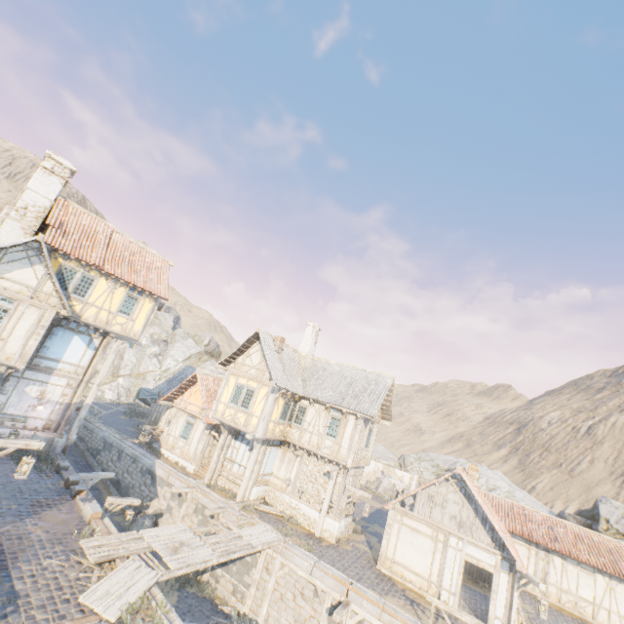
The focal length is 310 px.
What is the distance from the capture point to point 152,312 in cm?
1992

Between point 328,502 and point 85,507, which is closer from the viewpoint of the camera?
point 85,507

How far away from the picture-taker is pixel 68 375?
17156mm

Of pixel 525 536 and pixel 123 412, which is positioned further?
pixel 123 412

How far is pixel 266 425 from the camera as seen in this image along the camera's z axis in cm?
1820

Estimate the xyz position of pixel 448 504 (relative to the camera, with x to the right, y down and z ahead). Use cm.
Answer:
(684, 968, 1569)

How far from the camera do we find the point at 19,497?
11891mm

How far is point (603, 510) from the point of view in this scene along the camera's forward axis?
2839cm

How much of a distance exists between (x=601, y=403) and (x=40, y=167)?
309 feet

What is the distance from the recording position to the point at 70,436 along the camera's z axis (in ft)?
56.4

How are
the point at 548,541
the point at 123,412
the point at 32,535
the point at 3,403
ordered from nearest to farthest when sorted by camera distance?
the point at 32,535
the point at 3,403
the point at 548,541
the point at 123,412

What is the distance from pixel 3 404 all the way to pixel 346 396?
1798cm

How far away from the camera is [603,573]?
1869cm

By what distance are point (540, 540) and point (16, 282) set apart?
33092 mm

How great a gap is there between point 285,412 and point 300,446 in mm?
2282

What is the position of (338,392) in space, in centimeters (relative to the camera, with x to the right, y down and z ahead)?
(175, 525, 2036)

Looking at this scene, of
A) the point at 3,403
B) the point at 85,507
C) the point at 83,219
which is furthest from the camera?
the point at 83,219

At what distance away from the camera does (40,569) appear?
8859 millimetres

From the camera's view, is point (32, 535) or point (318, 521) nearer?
point (32, 535)

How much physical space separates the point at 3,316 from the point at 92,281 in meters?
4.01

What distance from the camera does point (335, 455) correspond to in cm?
1855

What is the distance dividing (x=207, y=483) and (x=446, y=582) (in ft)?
45.2

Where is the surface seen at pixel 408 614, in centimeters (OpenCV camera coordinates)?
(388, 1222, 1259)
